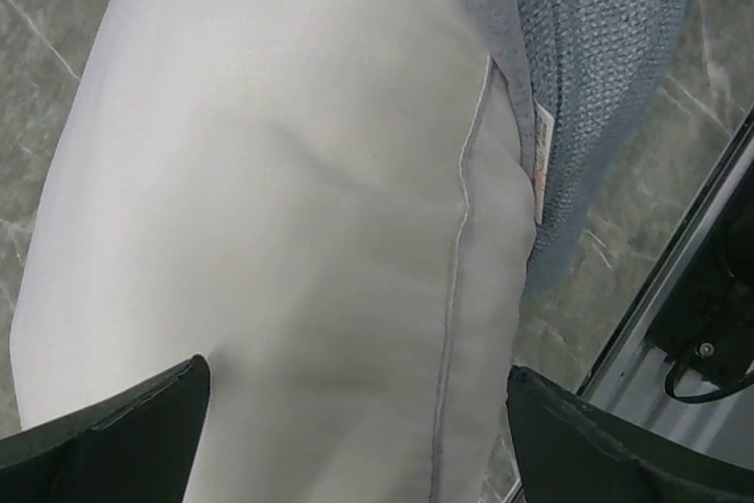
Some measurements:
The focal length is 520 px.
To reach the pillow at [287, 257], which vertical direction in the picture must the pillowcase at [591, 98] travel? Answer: down
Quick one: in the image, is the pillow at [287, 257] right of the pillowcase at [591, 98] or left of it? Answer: left
